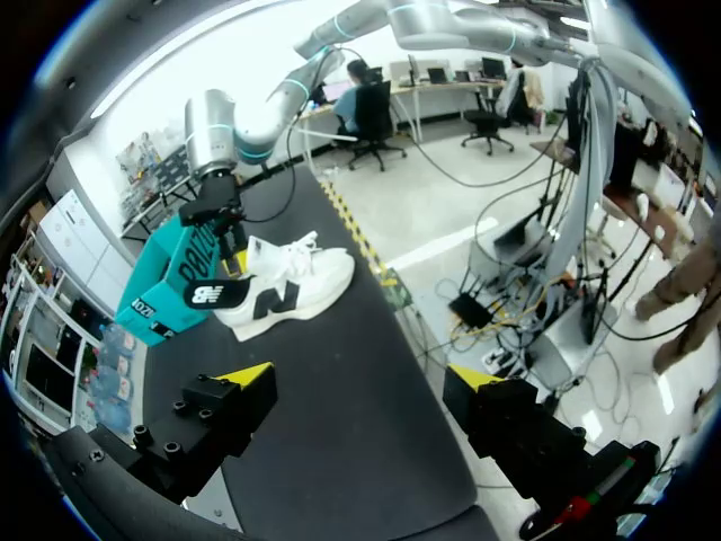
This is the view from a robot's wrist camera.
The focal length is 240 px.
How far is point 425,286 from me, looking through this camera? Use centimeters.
132 centimeters.

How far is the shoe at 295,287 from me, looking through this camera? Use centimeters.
41 centimeters.

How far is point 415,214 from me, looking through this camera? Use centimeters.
176 centimeters.

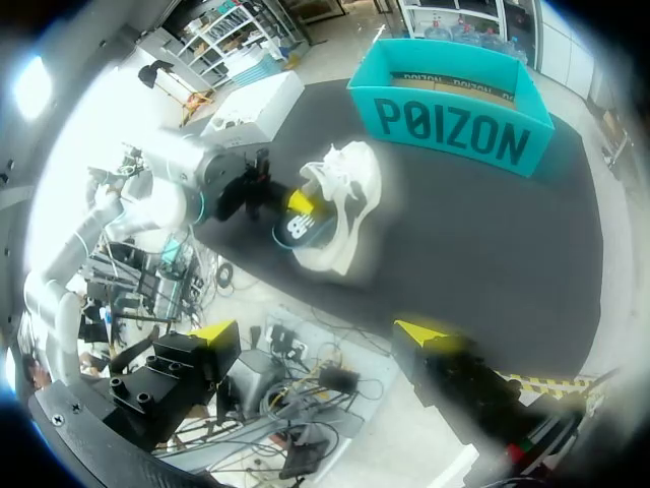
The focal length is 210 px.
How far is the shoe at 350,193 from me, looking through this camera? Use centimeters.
36 centimeters.

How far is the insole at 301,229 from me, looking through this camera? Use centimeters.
31 centimeters.

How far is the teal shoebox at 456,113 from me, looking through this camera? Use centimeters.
26 centimeters.

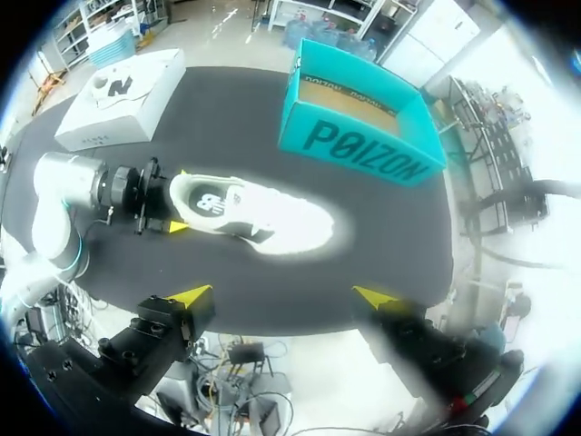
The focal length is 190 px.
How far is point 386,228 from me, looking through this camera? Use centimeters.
44 centimeters.

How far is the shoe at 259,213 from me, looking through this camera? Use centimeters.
29 centimeters.

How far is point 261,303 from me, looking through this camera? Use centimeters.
35 centimeters.

